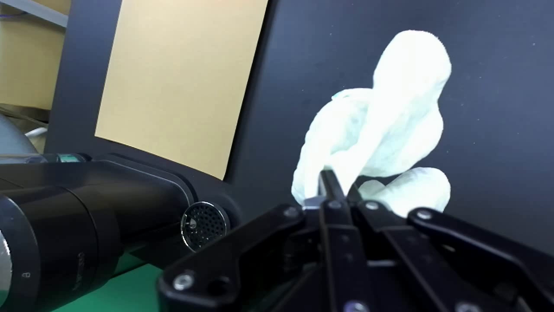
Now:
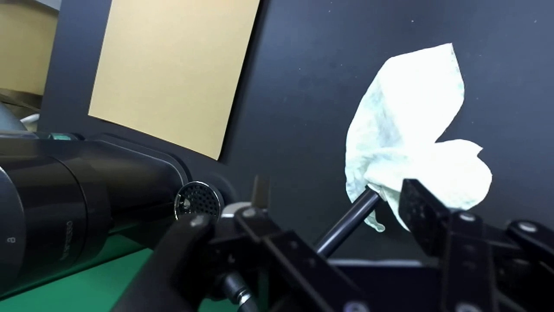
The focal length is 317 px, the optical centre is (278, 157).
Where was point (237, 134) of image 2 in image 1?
[242, 154]
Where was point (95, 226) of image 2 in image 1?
[104, 254]
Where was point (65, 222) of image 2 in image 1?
[76, 252]
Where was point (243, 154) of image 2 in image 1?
[248, 174]
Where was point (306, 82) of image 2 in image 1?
[309, 104]
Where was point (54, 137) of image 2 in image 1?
[62, 159]
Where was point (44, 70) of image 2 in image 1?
[49, 85]
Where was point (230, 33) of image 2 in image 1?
[234, 55]
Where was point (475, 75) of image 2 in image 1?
[476, 96]
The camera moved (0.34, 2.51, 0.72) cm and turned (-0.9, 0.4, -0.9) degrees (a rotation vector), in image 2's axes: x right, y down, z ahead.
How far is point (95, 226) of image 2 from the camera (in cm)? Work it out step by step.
In image 1: (104, 254)
Lens distortion: small
Without the rotation = (104, 254) rotated by (0.9, -0.4, 0.9) degrees = (100, 246)
Disparity in y = 246 - 226 = 20 px
Pixels from centre = 246 - 157 = 89 px
Depth = (focal length · move down - pixels from centre · move ahead) / disparity = (317 · 2.51 - 89 · 0.72) / 20 = (795.67 - 64.08) / 20 = 731.59 / 20 = 36.6 cm
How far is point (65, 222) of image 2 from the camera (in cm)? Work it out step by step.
In image 1: (76, 252)
Lens distortion: small
Without the rotation = (76, 252) rotated by (0.9, -0.4, 0.9) degrees = (72, 244)
Disparity in y = 244 - 222 = 22 px
Pixels from centre = 244 - 157 = 87 px
Depth = (focal length · move down - pixels from centre · move ahead) / disparity = (317 · 2.51 - 87 · 0.72) / 22 = (795.67 - 62.64) / 22 = 733.03 / 22 = 33.3 cm
